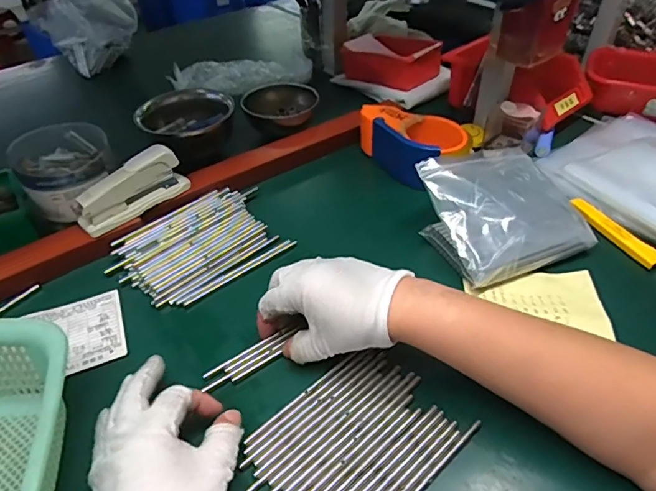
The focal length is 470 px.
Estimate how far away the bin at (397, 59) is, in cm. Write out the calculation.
Opposite edges: (342, 58), (441, 64)
Actual size ≈ 16.6 cm
Size in pixels = √((441 - 342)² + (64 - 58)²) = 99 px
Depth = focal length × actual size / size in pixels = 470 × 16.6 / 99 = 78.8 cm
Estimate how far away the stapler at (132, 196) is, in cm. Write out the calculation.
Opposite edges: (77, 220), (179, 162)
Actual size ≈ 12.9 cm
Size in pixels = √((179 - 77)² + (220 - 162)²) = 117 px
Depth = focal length × actual size / size in pixels = 470 × 12.9 / 117 = 51.8 cm
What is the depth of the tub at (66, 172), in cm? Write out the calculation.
Opposite edges: (7, 162), (113, 162)
Actual size ≈ 12.0 cm
Size in pixels = 113 - 7 = 106 px
Depth = focal length × actual size / size in pixels = 470 × 12.0 / 106 = 53.2 cm
